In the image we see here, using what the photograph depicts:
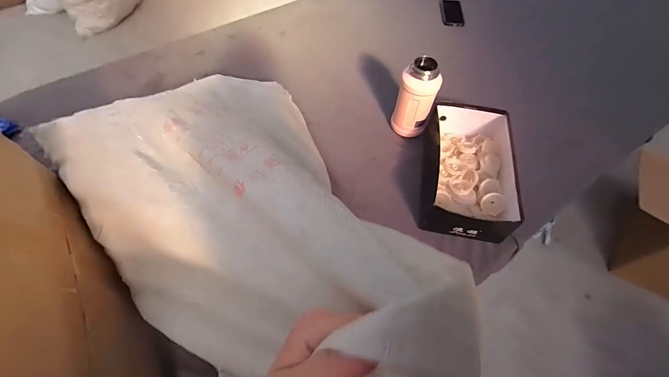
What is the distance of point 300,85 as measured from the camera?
90.3 cm

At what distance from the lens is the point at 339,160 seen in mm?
800

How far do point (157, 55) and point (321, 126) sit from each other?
1.903 ft

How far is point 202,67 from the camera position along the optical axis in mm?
957

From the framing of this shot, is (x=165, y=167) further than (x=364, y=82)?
No

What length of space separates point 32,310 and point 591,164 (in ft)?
3.346

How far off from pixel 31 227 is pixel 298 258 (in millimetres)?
437

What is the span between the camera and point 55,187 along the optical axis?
54.1 cm

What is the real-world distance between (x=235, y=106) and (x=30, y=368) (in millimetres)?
470

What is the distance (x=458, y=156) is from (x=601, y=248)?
1.799 ft

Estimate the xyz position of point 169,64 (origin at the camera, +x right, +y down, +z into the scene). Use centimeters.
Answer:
(-49.7, -37.4, 95.1)

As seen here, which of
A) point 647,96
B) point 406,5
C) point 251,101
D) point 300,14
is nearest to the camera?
point 251,101

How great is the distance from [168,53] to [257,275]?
96.7 cm

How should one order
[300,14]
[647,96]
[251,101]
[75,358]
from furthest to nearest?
[300,14] > [647,96] > [251,101] > [75,358]

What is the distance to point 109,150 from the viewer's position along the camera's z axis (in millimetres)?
499

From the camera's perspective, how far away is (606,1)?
1.024m

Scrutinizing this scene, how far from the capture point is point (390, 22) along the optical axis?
48.15 inches

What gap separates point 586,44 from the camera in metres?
0.998

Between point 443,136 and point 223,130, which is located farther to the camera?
point 443,136

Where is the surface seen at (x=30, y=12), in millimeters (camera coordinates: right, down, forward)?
(-1731, -999, 1792)

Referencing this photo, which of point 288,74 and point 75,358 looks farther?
point 288,74

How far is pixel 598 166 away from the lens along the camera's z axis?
0.702 m

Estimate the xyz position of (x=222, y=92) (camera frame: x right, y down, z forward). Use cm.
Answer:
(-22.7, -19.4, 64.0)
